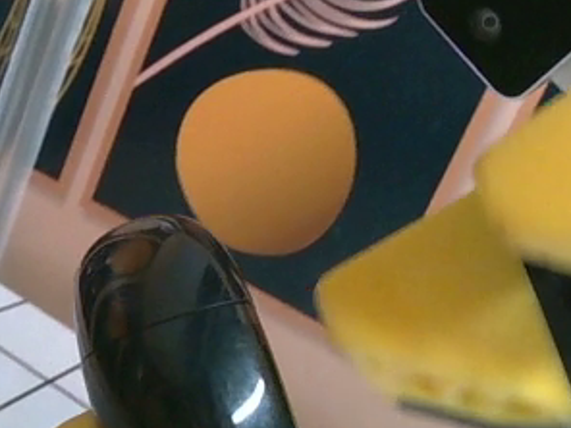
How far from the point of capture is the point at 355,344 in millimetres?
157

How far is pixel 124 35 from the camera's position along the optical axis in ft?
2.46

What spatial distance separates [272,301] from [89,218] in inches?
8.37

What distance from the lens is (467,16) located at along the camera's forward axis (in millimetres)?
209

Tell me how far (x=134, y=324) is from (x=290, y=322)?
2.183 ft

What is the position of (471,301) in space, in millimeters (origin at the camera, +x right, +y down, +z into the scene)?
(41, 19, 173)

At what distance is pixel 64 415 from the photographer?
0.60 m

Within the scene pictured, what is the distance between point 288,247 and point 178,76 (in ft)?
0.65

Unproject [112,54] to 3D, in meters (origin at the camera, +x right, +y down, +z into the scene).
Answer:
(-0.175, -0.161, 0.756)

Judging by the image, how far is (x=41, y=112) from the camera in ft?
2.53

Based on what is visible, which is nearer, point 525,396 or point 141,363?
point 141,363

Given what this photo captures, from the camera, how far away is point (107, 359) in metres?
0.08

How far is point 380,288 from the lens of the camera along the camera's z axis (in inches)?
6.50

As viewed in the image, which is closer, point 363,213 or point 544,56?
point 544,56

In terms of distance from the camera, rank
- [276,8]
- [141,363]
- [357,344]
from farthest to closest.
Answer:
1. [276,8]
2. [357,344]
3. [141,363]

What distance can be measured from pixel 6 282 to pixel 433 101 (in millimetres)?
490

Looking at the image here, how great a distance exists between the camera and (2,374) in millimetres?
613

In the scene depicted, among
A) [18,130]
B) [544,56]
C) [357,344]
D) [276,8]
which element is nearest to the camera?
[357,344]

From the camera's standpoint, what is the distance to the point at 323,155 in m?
0.71

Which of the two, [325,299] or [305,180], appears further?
[305,180]

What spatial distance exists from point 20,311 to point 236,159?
257 millimetres

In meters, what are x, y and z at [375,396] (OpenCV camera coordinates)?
(0.082, 0.169, 0.721)

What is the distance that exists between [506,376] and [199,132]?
0.60m
